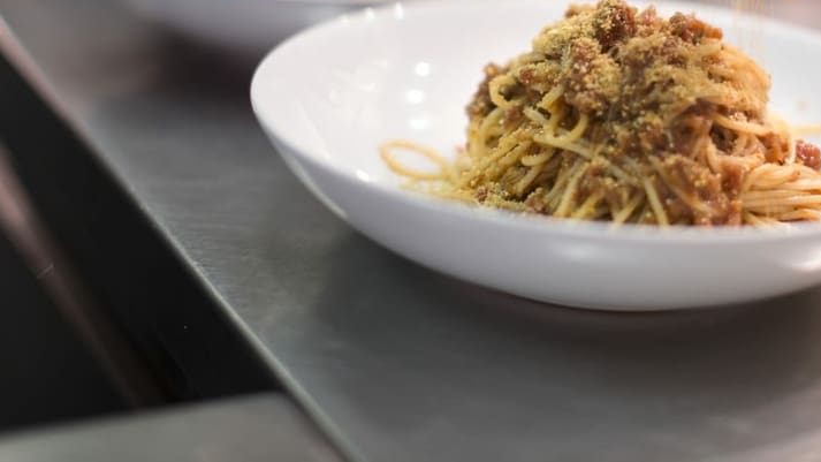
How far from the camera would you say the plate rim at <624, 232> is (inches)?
Maybe 26.6 inches.
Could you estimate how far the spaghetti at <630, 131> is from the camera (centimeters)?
The depth is 75.1 centimeters.
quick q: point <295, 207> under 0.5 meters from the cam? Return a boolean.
false
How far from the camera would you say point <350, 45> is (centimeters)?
85.6 centimeters, roughly.
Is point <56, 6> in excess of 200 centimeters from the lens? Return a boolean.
false
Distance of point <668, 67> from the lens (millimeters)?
757 millimeters.
